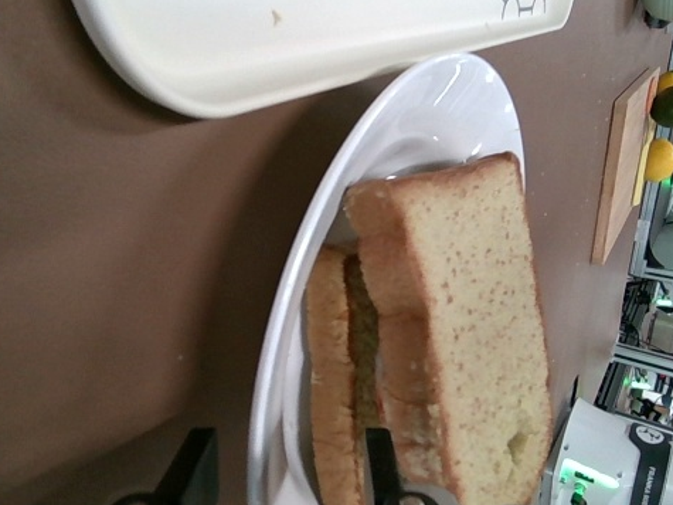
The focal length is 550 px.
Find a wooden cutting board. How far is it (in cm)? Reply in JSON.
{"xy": [621, 166], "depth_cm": 74.1}
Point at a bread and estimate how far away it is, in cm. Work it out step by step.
Position in the image: (340, 315)
Opposite edges: (310, 411), (375, 408)
Size in pixels = √((375 − 310)² + (411 − 408)²) = 65 px
Actual size ≈ 2.3 cm
Depth = focal length × actual size / size in pixels = 550 × 2.3 / 65 = 19.5 cm
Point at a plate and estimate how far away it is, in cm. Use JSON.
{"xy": [448, 112], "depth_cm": 21.6}
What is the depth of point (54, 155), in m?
0.113
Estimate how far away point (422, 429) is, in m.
0.169
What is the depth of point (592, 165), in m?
0.643
